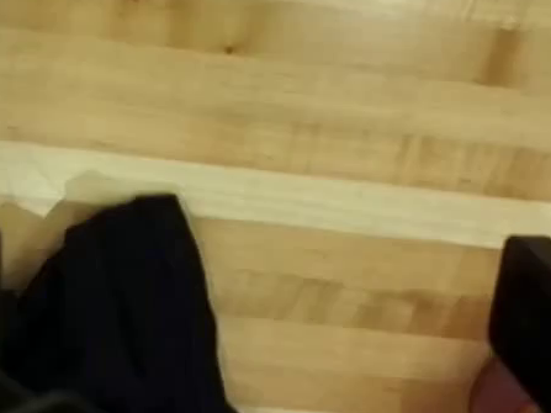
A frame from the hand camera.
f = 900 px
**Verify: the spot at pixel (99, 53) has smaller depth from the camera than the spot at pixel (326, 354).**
Yep

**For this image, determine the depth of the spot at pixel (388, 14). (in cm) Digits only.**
39.6

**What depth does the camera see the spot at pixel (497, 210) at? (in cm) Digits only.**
44.9

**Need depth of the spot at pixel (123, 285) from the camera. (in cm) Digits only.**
38.4

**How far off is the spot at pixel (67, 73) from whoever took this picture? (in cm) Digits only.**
37.7

